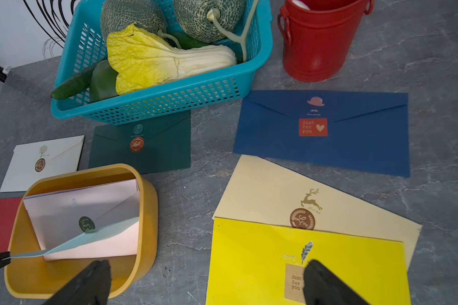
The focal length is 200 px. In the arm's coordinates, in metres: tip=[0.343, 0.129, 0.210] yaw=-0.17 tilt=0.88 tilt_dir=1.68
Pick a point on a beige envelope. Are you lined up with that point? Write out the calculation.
Beige envelope: pixel (268, 195)
Where the gripper would land if lowered vertically: (254, 251)
Gap right in the image ≈ 0.026 m
Gap up in the image ≈ 0.068 m
Image right, in the arm's axes = (cos(yaw), sin(yaw)) = (cos(-0.17), sin(-0.17)) = (0.986, -0.169)
Image up, in the arm's axes = (-sin(yaw), cos(yaw)) = (0.169, 0.986)
Move = gap right * image right + gap up * image up = 0.026 * (0.986, -0.169) + 0.068 * (0.169, 0.986) = (0.037, 0.063) m
New position = tip + move = (0.343, 0.129) + (0.037, 0.063) = (0.380, 0.192) m
Length of the move = sqrt(0.037^2 + 0.063^2) = 0.073 m
Lined up (within 0.02 m)? 0.073 >= 0.02, so no
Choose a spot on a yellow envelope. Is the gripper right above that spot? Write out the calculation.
Yellow envelope: pixel (256, 264)
Where the gripper would land if lowered vertically: (254, 251)
Gap right in the image ≈ 0.002 m
Gap up in the image ≈ -0.015 m
Image right, in the arm's axes = (cos(yaw), sin(yaw)) = (cos(-0.17), sin(-0.17)) = (0.986, -0.169)
Image up, in the arm's axes = (-sin(yaw), cos(yaw)) = (0.169, 0.986)
Move = gap right * image right + gap up * image up = 0.002 * (0.986, -0.169) + (-0.015) * (0.169, 0.986) = (-0.001, -0.015) m
New position = tip + move = (0.343, 0.129) + (-0.001, -0.015) = (0.342, 0.114) m
Length of the move = sqrt((-0.001)^2 + (-0.015)^2) = 0.015 m
Lined up (within 0.02 m)? 0.015 < 0.02, so yes
